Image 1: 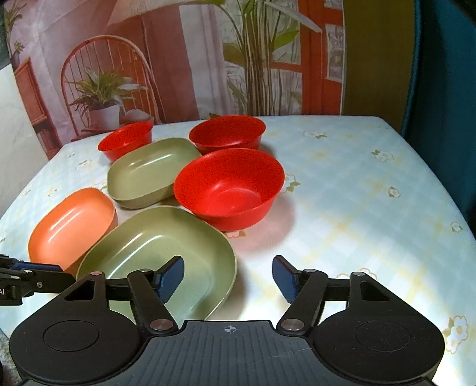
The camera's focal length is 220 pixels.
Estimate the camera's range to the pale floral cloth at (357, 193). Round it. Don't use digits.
Twenty-six centimetres
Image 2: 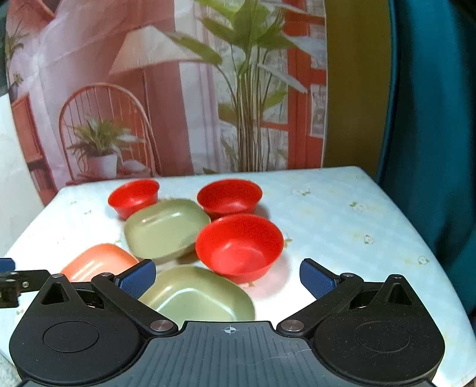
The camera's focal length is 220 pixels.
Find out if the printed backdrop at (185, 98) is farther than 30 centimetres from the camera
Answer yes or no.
Yes
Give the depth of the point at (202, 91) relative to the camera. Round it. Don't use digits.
Fifty-four centimetres
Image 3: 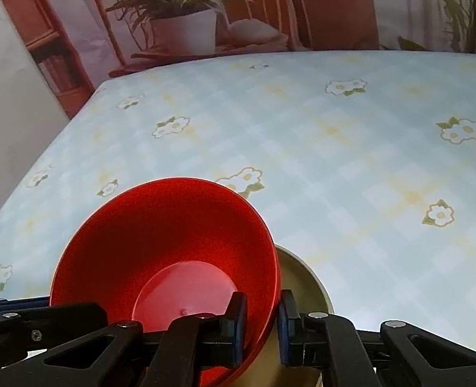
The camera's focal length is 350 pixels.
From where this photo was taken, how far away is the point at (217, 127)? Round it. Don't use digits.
Thirty-eight centimetres
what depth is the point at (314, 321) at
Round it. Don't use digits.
Ten centimetres
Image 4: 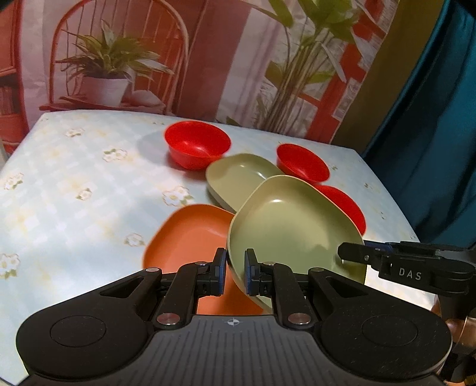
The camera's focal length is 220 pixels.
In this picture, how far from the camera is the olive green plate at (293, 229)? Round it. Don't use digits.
Twenty-two centimetres
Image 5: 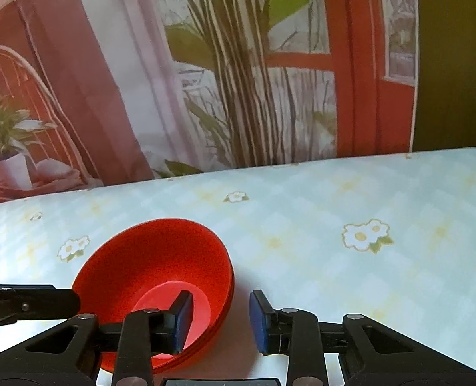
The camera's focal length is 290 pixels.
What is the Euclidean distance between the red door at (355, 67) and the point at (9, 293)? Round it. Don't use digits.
Thirty-eight centimetres
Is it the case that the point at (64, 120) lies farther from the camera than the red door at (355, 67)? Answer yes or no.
Yes
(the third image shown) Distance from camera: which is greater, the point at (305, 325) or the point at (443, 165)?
The point at (443, 165)
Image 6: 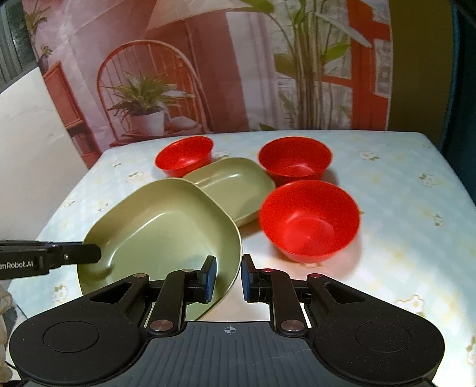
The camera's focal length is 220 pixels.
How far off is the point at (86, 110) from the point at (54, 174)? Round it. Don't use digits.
Forty-six centimetres
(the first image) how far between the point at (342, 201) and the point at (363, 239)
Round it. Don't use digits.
Six centimetres
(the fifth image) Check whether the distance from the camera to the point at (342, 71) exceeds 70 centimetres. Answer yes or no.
No
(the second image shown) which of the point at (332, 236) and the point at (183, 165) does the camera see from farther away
The point at (183, 165)
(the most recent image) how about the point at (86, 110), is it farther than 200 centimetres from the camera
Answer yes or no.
No
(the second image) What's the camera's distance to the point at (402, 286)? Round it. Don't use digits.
Six centimetres
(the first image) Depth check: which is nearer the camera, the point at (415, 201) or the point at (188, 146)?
The point at (415, 201)
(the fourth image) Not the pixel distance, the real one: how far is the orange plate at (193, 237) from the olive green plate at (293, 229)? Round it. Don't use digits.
Thirteen centimetres
